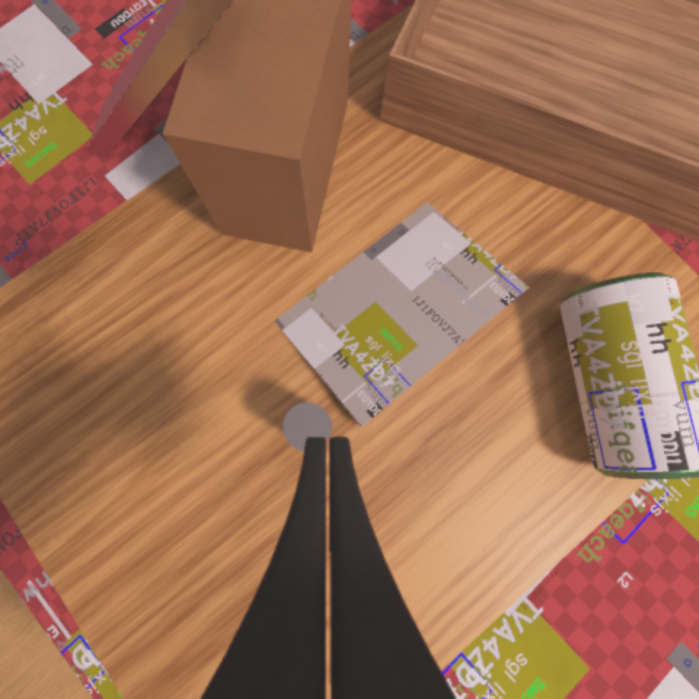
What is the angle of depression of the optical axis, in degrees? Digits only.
79
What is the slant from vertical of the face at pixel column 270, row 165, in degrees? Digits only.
0
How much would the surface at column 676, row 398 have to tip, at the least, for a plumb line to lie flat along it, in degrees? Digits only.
86
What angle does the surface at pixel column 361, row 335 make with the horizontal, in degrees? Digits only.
12
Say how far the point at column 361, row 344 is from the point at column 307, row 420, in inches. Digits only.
3.1
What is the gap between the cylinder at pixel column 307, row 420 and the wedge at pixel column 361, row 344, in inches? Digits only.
0.5
